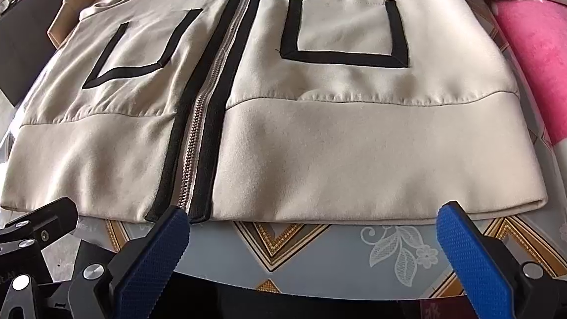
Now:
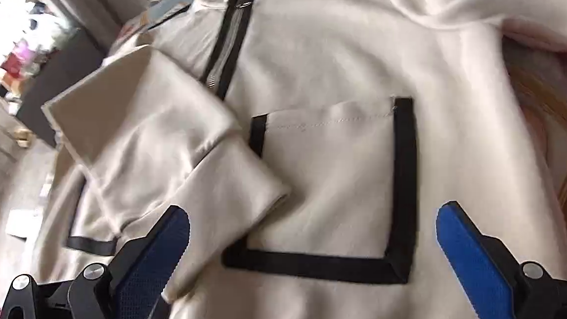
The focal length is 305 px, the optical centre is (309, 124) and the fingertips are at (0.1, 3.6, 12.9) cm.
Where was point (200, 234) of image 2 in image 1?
[257, 47]
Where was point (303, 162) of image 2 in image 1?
[330, 18]
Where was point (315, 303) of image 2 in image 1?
[353, 71]
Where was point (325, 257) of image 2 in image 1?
[354, 54]
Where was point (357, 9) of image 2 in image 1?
out of view
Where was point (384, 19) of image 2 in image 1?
out of view
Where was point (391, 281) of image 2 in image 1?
[399, 66]
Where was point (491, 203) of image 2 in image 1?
[450, 39]
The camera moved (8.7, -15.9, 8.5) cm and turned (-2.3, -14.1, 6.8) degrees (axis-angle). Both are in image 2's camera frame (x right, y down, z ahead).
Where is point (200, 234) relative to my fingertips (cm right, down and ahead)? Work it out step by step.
Match in image 1: (257, 47)
Lens distortion: too large to triangulate
Estimated depth ≈ 17.2 cm
Right of the camera ≈ -6.8 cm
Down from the camera ≈ 6.8 cm
Offset = (right, down, depth) - fingertips = (-6.8, 6.8, 17.2) - (0.1, 3.6, 12.9) = (-6.9, 3.2, 4.3) cm
Would closing now pinch that exact spot? no
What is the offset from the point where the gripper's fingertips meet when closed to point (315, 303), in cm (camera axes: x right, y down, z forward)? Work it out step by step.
Match in image 1: (353, 71)
Lens distortion: too large to triangulate
Estimated depth ≈ 14.6 cm
Right of the camera ≈ 0.3 cm
Down from the camera ≈ 9.8 cm
Offset = (right, down, depth) - fingertips = (0.3, 9.8, 14.6) - (0.1, 3.6, 12.9) = (0.2, 6.2, 1.7) cm
Would closing now pinch that exact spot? no
